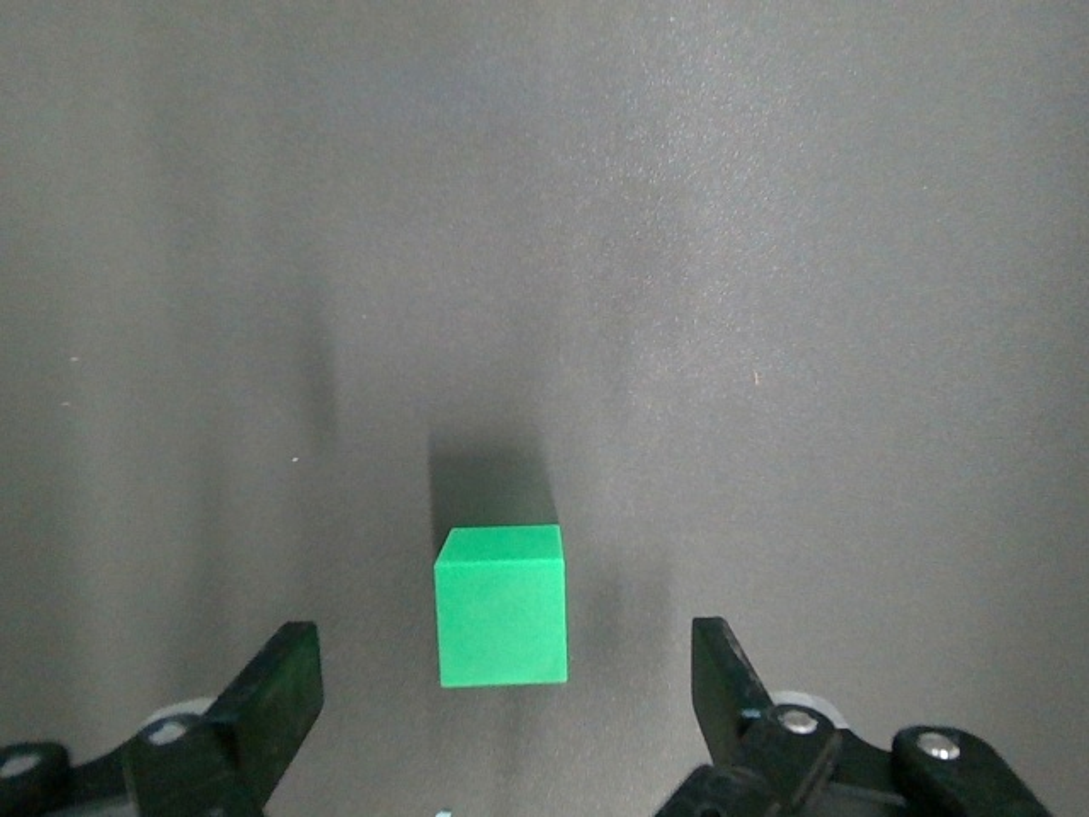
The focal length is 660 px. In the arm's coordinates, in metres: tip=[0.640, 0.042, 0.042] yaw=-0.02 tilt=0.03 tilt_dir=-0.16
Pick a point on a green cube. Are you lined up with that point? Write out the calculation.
Green cube: at (502, 605)
Going straight down, the gripper lands at: (509, 647)
Error right in the picture ≈ -0.002 m
Error up in the picture ≈ 0.012 m
Picture right, in the arm's axes = (cos(yaw), sin(yaw)) = (cos(-0.02), sin(-0.02)) = (1.000, -0.020)
Picture up, in the arm's axes = (-sin(yaw), cos(yaw)) = (0.020, 1.000)
Move = error right · picture right + error up · picture up = -0.002 · (1.000, -0.020) + 0.012 · (0.020, 1.000) = (-0.002, 0.012) m
Goal = tip + move = (0.640, 0.042) + (-0.002, 0.012) = (0.638, 0.054) m
Length of the move = √((-0.002)² + 0.012²) = 0.012 m
Lined up (within 0.02 m)? 0.012 < 0.02, so yes
